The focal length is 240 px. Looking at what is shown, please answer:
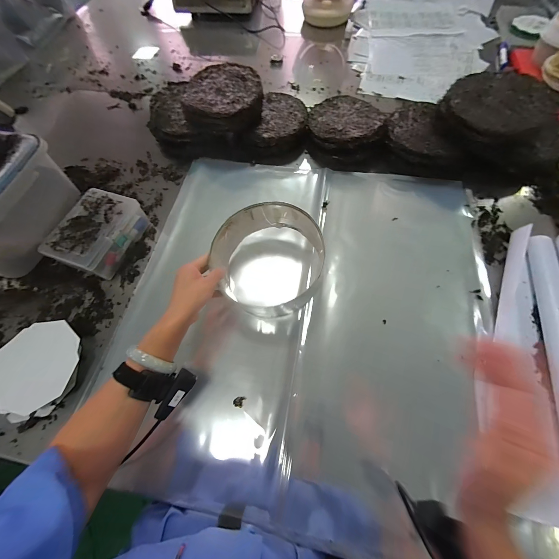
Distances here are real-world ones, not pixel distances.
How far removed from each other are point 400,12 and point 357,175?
90.9 cm

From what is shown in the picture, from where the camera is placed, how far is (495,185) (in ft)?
1.966

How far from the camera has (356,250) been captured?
1.810ft

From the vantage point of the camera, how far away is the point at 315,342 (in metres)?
0.458

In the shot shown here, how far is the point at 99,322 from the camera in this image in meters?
0.495

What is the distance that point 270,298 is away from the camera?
55.5 cm

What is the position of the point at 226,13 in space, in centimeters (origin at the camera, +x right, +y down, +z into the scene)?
(-22.3, -112.4, 103.3)

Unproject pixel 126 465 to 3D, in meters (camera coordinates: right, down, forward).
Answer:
(-0.256, 0.309, 0.407)

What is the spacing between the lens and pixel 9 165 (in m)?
0.478

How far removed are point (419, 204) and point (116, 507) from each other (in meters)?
0.844

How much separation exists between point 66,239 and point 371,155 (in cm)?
71.6

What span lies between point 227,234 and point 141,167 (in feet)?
1.355

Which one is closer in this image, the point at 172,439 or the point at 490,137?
the point at 172,439

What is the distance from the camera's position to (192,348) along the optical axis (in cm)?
48.0

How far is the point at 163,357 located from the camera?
0.347m

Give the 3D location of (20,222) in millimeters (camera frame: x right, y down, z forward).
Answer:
(-546, -119, 515)

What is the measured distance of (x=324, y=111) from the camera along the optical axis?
2.161 ft

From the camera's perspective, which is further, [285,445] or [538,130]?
[538,130]

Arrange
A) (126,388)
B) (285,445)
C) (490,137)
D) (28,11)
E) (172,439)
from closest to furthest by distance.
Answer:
(126,388)
(285,445)
(172,439)
(490,137)
(28,11)

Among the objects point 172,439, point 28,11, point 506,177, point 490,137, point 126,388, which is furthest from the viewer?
point 28,11

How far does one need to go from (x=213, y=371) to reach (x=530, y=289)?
64.6 centimetres

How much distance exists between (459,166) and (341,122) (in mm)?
303
